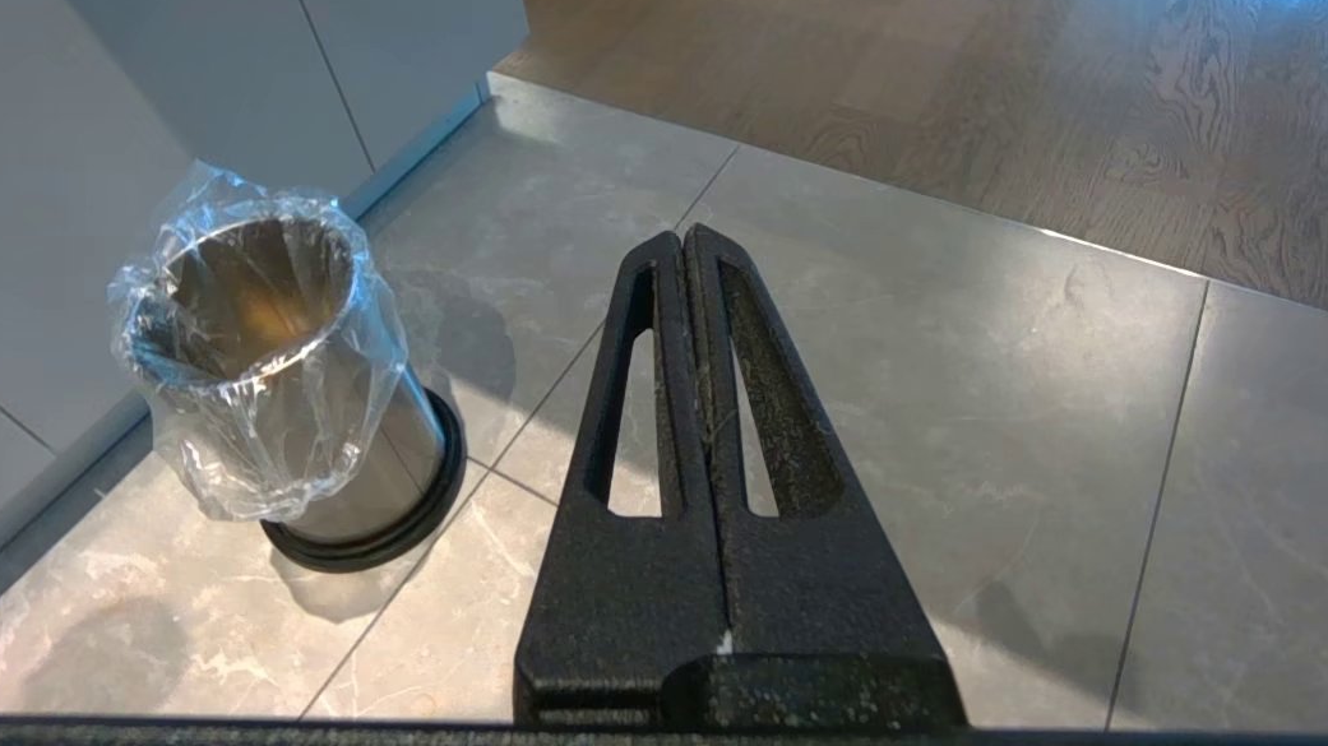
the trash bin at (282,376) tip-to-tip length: 40.5 cm
